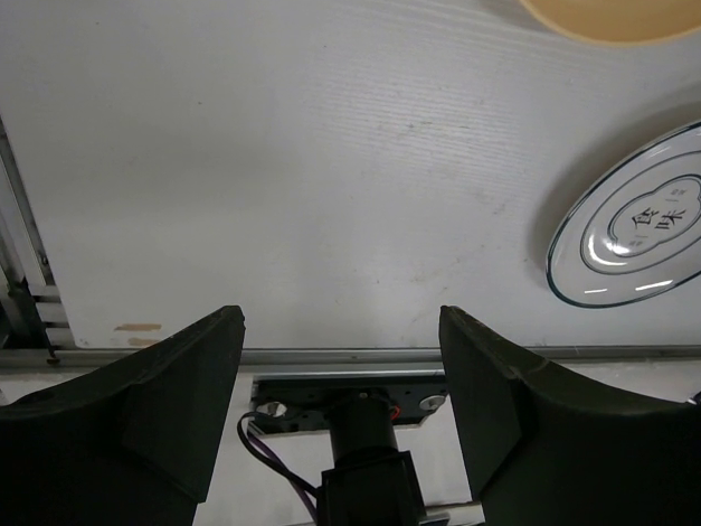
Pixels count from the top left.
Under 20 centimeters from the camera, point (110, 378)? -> Yes.
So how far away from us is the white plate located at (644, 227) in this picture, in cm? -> 33.1
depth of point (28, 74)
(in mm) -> 193
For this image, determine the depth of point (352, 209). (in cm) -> 27.6
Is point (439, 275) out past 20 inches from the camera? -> No.
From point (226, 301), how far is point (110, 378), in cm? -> 23.5
